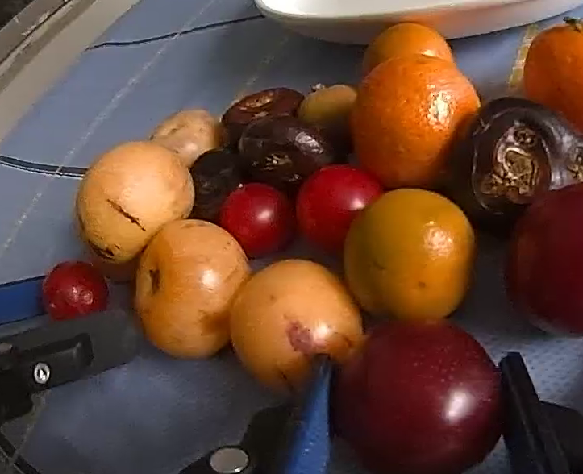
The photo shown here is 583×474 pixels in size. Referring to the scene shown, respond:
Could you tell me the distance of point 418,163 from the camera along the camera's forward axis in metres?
0.15

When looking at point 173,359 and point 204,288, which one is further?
point 173,359

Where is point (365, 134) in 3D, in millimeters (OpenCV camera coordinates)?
(23, -33, 157)

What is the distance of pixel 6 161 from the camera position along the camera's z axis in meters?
0.41

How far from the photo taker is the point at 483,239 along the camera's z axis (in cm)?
14.6

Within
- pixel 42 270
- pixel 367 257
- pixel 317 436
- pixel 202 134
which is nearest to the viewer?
pixel 317 436

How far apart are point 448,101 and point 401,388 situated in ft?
0.30

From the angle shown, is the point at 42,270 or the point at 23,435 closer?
the point at 23,435

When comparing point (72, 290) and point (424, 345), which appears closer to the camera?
point (424, 345)

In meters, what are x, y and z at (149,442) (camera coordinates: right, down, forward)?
(-0.053, 0.070, 0.158)

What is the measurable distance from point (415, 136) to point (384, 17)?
0.264 feet

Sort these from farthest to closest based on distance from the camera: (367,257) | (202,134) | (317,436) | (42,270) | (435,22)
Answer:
1. (42,270)
2. (202,134)
3. (435,22)
4. (367,257)
5. (317,436)

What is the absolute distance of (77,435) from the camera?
6.94 inches

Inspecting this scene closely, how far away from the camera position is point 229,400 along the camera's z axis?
15.5cm

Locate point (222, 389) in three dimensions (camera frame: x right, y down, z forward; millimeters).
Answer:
(-24, 50, 158)

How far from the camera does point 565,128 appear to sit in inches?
4.97

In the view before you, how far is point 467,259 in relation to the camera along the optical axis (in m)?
0.12

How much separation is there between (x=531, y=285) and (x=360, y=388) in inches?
1.88

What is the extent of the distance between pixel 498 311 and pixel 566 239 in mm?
37

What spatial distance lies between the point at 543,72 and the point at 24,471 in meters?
0.26

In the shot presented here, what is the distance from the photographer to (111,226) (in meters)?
0.16

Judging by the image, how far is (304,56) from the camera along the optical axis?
0.28 meters

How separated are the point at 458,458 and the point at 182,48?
37.6 cm
